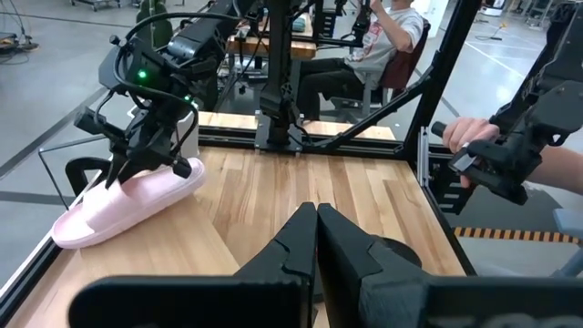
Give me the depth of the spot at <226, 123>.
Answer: The camera is 882 millimeters from the spot at <226, 123>.
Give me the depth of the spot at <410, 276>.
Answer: The camera is 58 millimeters from the spot at <410, 276>.
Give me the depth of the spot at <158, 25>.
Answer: The camera is 541 millimeters from the spot at <158, 25>.
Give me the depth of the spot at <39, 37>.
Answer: The camera is 3927 millimeters from the spot at <39, 37>.
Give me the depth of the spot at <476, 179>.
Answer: The camera is 418 millimeters from the spot at <476, 179>.
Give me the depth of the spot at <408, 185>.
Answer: The camera is 753 millimeters from the spot at <408, 185>.
